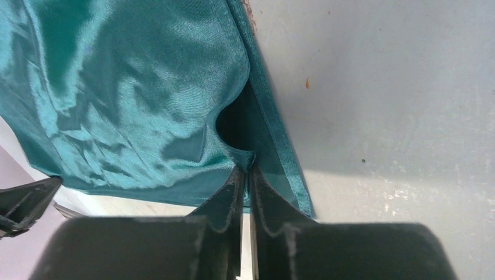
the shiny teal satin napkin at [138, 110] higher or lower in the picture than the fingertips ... Higher.
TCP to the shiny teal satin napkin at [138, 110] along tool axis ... 4.9 centimeters.
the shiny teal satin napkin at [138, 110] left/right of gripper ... Left.
